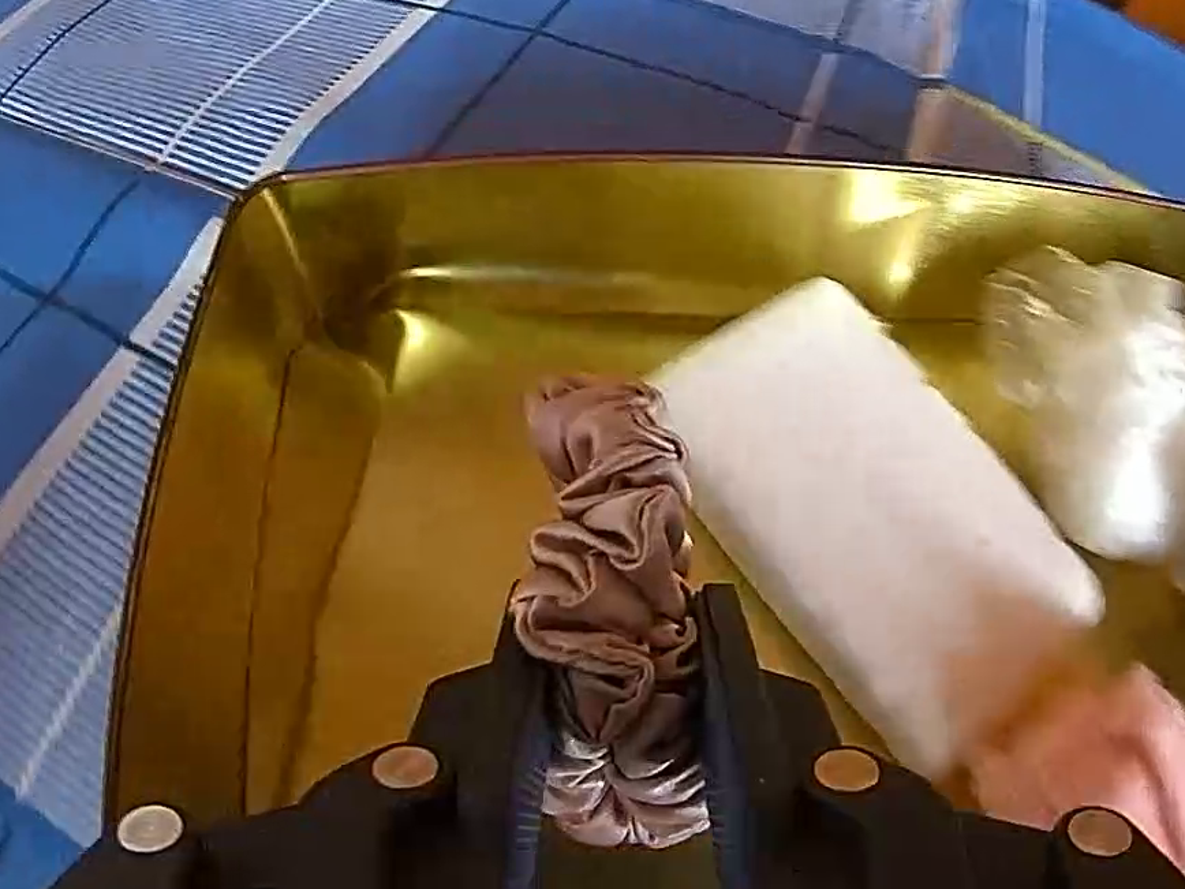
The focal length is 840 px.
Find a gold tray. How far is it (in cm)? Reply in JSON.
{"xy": [299, 525], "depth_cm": 16.6}
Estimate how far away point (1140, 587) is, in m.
0.169
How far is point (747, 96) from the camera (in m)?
0.252
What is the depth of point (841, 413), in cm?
16.4
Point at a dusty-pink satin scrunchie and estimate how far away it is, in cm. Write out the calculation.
Location: (606, 510)
Edge pixels: (508, 620), (691, 608)
Size in pixels = √((691 − 508)² + (620 − 608)²) = 183 px
Real size ≈ 2.4 cm
Depth = focal length × real size ÷ size in pixels = 840 × 2.4 ÷ 183 = 11.0 cm
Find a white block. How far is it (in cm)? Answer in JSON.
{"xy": [873, 525], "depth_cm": 15.4}
